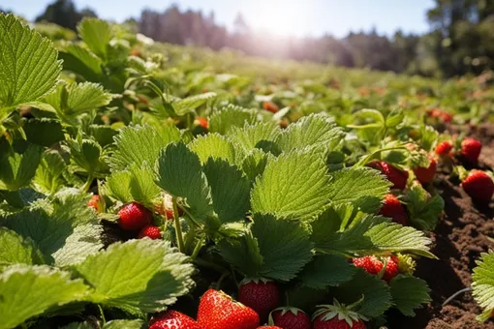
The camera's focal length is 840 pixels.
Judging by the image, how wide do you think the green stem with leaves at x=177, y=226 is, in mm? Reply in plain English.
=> Probably around 4 mm.
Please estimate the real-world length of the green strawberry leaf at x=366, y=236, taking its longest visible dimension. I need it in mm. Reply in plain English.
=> Looks like 83 mm.
